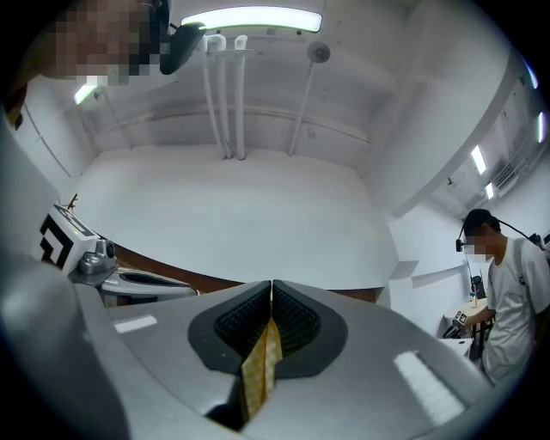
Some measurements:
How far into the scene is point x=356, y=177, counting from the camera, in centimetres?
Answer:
Estimated at 167 cm.
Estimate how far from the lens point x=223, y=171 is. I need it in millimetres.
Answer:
About 1379 mm from the camera.
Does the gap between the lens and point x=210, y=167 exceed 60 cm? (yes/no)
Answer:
yes
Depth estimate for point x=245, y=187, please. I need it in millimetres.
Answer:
Estimated at 1290 mm.
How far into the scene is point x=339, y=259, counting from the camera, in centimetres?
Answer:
The depth is 104 cm.
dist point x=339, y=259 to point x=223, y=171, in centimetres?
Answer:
It comes to 149 cm.
